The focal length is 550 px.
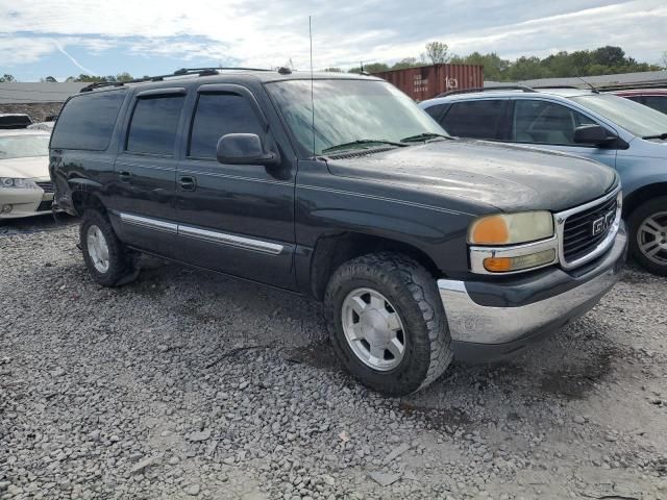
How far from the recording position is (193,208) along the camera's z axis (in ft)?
13.6

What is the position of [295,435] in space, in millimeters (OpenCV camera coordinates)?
(-202, 988, 2945)

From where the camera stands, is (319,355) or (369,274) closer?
(369,274)

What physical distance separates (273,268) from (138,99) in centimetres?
223

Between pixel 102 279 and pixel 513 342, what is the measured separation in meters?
4.17

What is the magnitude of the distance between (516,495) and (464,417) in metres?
0.63

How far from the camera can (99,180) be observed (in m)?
5.09

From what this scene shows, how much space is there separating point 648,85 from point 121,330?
37.7 feet

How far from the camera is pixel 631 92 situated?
827 cm

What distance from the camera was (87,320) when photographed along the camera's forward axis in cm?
470

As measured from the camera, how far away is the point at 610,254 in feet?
10.8

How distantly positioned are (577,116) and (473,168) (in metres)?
2.97

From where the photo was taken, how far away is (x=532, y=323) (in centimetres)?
272

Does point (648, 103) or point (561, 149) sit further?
point (648, 103)

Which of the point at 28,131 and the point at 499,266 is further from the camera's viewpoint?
the point at 28,131

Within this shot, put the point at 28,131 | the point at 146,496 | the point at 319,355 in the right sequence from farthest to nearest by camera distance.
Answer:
the point at 28,131, the point at 319,355, the point at 146,496

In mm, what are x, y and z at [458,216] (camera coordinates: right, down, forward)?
(606, -165, 2701)

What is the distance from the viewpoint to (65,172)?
18.5 ft

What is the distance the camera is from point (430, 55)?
42.8 meters

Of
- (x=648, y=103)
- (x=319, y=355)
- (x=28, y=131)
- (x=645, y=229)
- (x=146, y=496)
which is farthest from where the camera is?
(x=28, y=131)

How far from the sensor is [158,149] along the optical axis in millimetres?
4469

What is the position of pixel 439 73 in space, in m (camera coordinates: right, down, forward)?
(3.06, -5.11, 16.05)

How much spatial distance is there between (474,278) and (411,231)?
394 mm
